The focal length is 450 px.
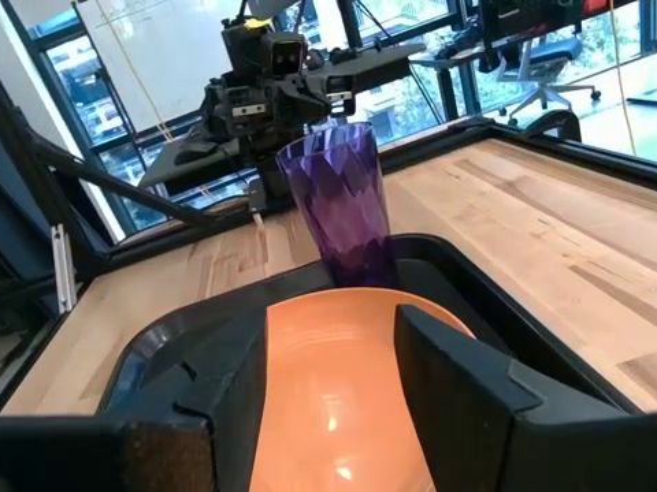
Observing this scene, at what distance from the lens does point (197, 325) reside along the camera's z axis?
489 millimetres

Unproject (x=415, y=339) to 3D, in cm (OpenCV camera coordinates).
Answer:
(1.8, 1.9, 9.2)

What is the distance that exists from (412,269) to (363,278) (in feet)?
0.233

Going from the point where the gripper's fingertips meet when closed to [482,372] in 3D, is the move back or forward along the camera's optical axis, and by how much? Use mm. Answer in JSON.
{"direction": "back", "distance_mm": 37}

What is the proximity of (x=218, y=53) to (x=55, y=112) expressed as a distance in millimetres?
1313

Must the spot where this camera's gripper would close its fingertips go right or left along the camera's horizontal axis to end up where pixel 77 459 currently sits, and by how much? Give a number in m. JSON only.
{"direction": "left", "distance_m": 0.022}

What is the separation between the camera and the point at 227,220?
2.512ft

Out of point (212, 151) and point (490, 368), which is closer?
point (490, 368)

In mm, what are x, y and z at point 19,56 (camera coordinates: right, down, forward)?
(-2176, -1339, 2947)

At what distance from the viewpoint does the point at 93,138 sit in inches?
131.75

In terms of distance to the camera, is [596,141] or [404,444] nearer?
[404,444]

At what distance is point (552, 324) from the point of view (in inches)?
13.64

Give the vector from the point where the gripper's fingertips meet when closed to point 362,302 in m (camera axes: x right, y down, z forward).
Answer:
(0.026, 0.029, 0.270)

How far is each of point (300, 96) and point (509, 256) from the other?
0.967 ft

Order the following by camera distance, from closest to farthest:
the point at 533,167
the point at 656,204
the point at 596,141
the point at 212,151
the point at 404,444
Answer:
the point at 404,444, the point at 656,204, the point at 533,167, the point at 212,151, the point at 596,141

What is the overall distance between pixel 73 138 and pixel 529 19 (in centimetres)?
315.3

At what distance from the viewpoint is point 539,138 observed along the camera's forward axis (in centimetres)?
66.0

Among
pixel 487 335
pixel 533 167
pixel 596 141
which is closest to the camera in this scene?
pixel 487 335

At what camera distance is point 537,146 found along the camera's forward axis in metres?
0.652

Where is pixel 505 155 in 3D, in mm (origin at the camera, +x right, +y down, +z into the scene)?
(263, -136, 683)

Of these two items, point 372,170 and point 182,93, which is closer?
point 372,170

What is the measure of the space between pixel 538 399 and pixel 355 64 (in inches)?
48.49

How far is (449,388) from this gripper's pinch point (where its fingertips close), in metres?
0.037

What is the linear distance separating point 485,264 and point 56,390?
1.549 ft

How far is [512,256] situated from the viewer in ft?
1.452

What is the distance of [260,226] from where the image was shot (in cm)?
72.3

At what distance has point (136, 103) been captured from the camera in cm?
319.6
